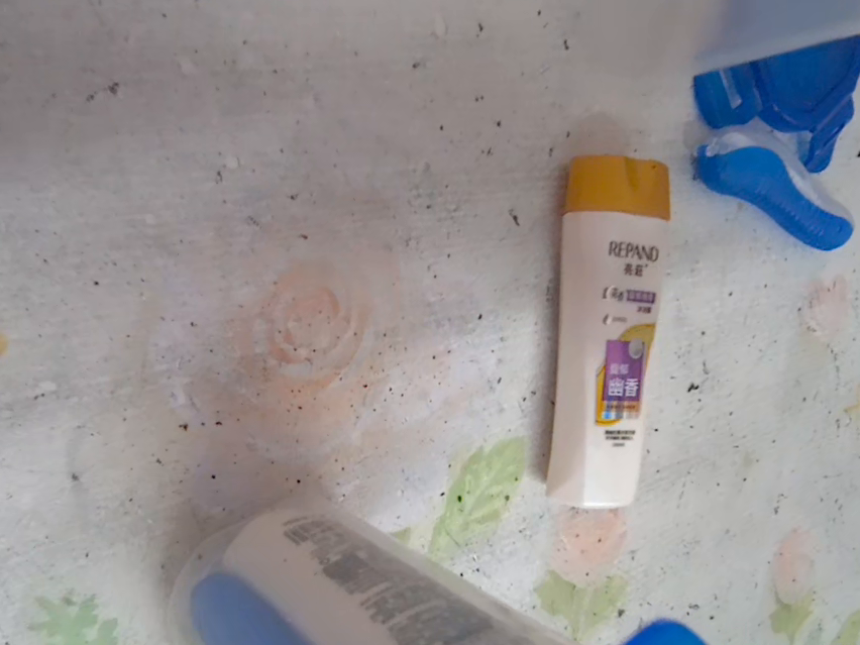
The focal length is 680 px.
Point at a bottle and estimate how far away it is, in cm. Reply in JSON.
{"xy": [618, 189], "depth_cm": 23.8}
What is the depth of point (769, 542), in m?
0.354
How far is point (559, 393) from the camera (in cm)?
25.4
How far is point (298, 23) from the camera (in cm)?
19.9
